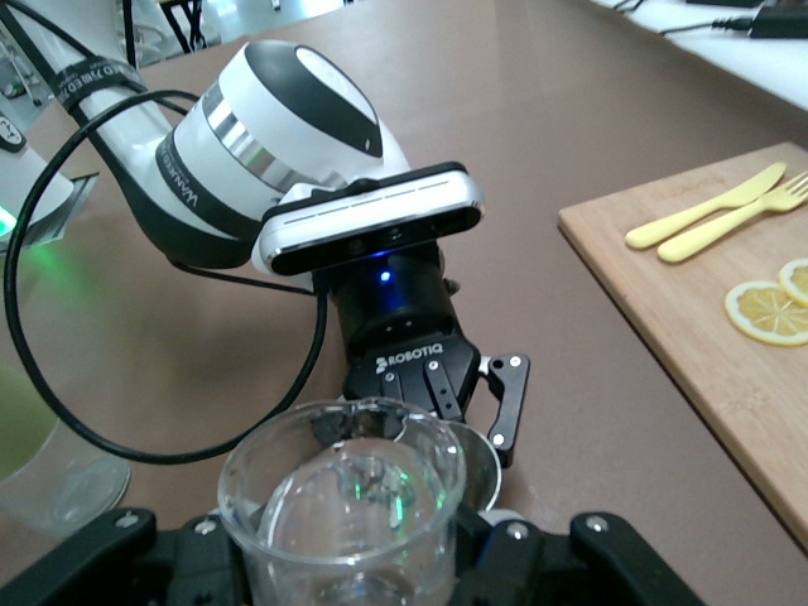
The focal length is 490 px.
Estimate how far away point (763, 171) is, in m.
0.44
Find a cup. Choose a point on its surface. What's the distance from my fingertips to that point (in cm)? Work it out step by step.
Where the fingertips would meet: pixel (375, 483), depth ≈ 16.4 cm
Cup: pixel (341, 493), depth ≈ 14.4 cm
Ahead = object depth − fingertip depth = 14.4 − 16.4 = -2.0 cm
Right of the fingertips ≈ -0.9 cm
Down from the fingertips ≈ -0.4 cm
Distance = √(ahead² + right² + down²) = √((-2.0)² + (-0.9)² + (-0.4)²) = 2.2 cm
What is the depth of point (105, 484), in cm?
36.1
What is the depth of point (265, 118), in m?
0.31
